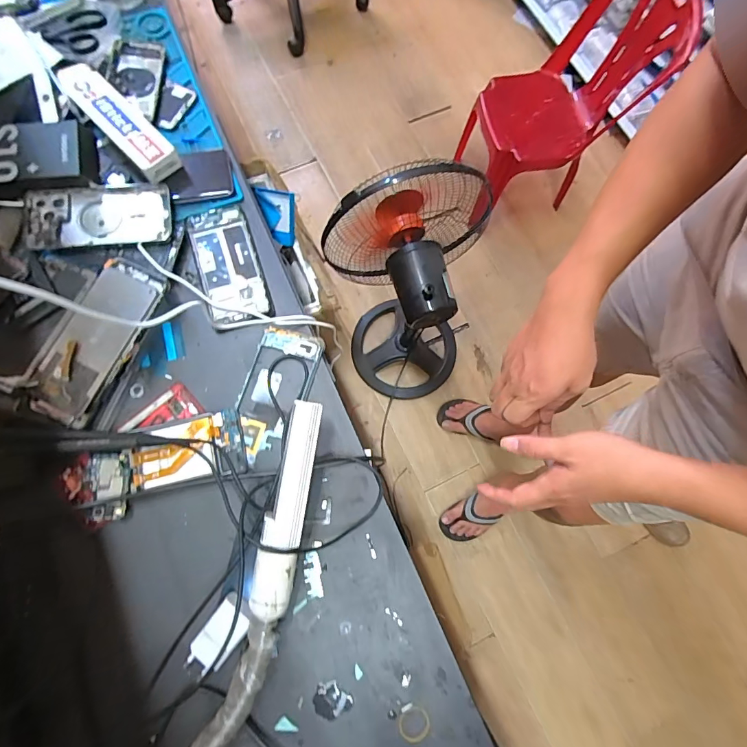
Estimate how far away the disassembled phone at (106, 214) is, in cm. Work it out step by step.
Edge pixels: (24, 222), (172, 212)
Physical size parallel to the image plane ≈ 17.7 cm
Size in the image = sqrt((172 - 24)^2 + (222 - 212)^2) = 148 px
Focal length ≈ 410 px
Distance from the camera = focal length * physical size / size in the image = 410 * 17.7 / 148 = 49.0 cm
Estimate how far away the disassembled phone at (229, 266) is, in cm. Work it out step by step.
Edge pixels: (212, 210), (244, 320)
Physical size parallel to the image plane ≈ 13.9 cm
Size in the image = sqrt((244 - 212)^2 + (320 - 210)^2) = 115 px
Distance from the camera = focal length * physical size / size in the image = 410 * 13.9 / 115 = 49.6 cm
